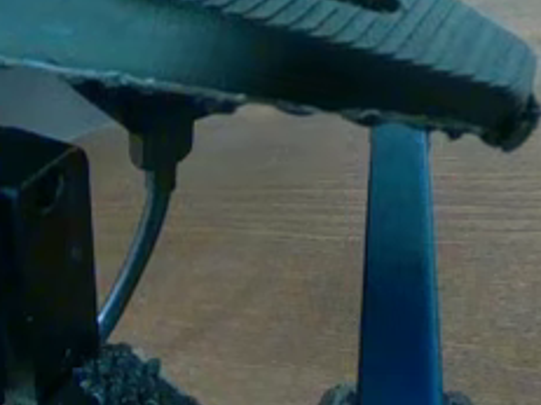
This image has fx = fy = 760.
Quick one: the spot at pixel (244,66) or the spot at pixel (305,134), which is farther out from the camera?
the spot at pixel (305,134)
Estimate how far the spot at pixel (207,94) lies from the spot at pixel (244,66) in the physical scene.
about 5 mm
Along the optical axis, what's the offset from the spot at pixel (190,29) to the spot at pixel (251,394)?
about 307 mm
